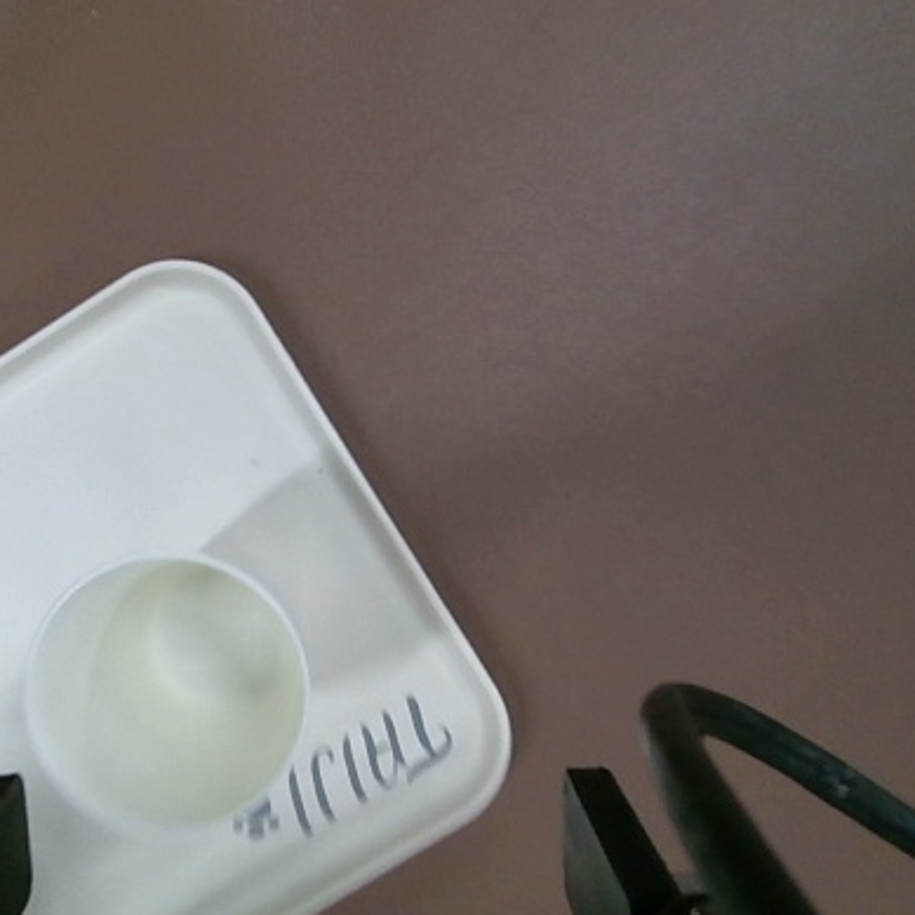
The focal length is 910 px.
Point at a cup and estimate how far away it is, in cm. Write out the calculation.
Pixel: (168, 662)
Edges: (143, 557), (188, 826)
Size in the image = √((188 - 143)² + (826 - 557)²) = 273 px
Actual size ≈ 9.3 cm
Distance = focal length · actual size / size in the image = 910 · 9.3 / 273 = 31.0 cm
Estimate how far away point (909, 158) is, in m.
0.318
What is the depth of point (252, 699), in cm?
32.2
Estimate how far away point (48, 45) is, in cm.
33.1
